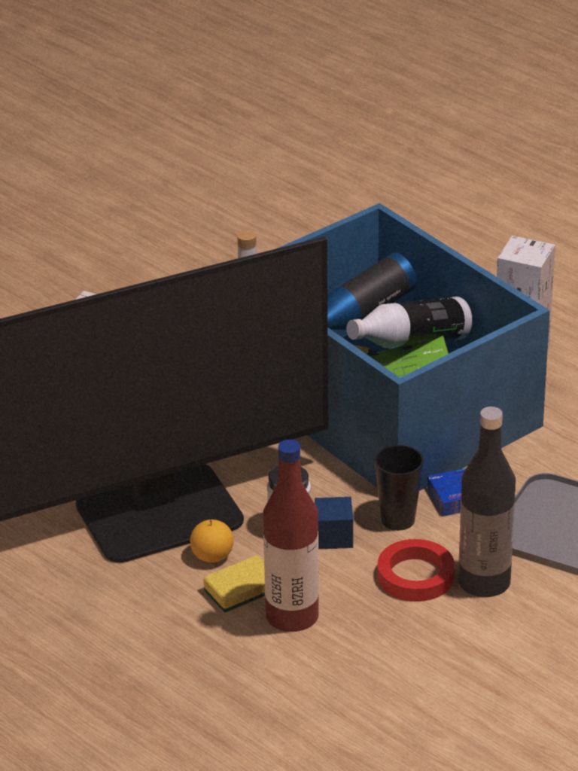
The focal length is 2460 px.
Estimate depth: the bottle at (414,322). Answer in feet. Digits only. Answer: 12.4
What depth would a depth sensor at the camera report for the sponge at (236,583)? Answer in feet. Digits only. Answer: 11.6
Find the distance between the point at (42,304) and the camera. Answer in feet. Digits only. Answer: 13.6
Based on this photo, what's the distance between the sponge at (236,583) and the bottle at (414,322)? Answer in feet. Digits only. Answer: 1.7
